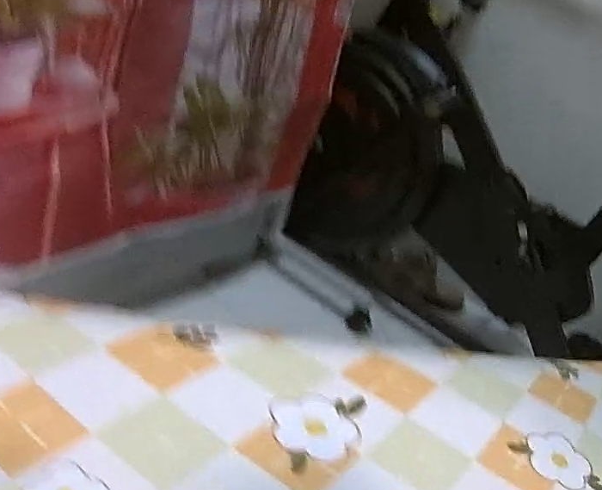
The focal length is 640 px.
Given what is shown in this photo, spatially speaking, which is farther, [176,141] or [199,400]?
[176,141]

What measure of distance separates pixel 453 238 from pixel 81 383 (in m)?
1.054

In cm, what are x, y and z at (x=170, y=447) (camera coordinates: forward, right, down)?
(33.5, -7.2, 10.9)

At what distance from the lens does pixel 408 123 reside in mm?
1257

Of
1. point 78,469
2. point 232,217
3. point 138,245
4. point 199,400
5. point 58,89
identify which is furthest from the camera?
point 232,217

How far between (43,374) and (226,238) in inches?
36.53

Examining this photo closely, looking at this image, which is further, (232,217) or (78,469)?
(232,217)

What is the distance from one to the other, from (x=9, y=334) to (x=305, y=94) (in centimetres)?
92.8

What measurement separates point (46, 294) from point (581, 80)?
1.159 metres

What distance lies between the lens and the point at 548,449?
1.372ft

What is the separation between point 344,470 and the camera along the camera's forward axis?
0.353 meters

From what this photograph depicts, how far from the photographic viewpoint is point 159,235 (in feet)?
3.628

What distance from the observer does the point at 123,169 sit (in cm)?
96.2

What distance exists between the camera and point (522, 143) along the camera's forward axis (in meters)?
1.419

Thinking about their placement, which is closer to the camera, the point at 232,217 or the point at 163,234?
the point at 163,234

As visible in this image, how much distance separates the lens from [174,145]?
3.378 feet

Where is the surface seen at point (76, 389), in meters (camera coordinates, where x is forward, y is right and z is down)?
(0.352, -0.131, 0.081)

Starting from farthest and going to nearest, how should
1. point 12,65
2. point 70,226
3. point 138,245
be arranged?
point 138,245 > point 70,226 > point 12,65

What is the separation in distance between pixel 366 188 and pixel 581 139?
0.498 m

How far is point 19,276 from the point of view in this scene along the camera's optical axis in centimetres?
88.5

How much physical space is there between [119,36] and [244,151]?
389 mm

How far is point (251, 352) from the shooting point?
16.84 inches

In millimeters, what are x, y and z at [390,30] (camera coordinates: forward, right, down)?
(1279, 183, -449)
